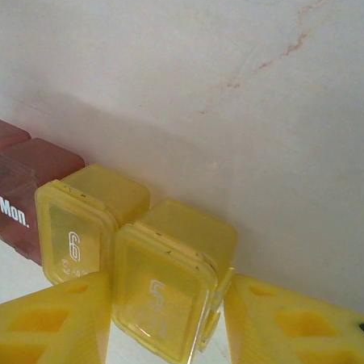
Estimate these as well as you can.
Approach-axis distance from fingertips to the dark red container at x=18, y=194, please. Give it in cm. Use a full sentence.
Depth-wise, along the approach, the dark red container at x=18, y=194 lies in front of the fingers by 1.9cm.
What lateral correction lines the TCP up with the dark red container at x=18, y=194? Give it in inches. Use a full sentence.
The arm's lateral step to align the jaws with the dark red container at x=18, y=194 is 1.9in to the left.
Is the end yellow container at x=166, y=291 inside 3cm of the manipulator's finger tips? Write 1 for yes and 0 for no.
1
